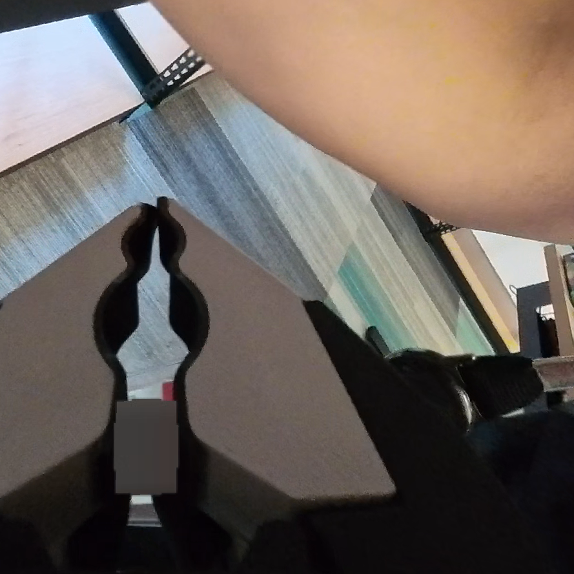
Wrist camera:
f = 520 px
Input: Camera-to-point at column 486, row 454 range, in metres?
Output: 0.28
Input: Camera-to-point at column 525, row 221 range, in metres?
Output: 0.23
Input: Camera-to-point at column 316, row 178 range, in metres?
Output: 2.36
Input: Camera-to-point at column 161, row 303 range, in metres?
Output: 1.30
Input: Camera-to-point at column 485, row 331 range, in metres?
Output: 3.61
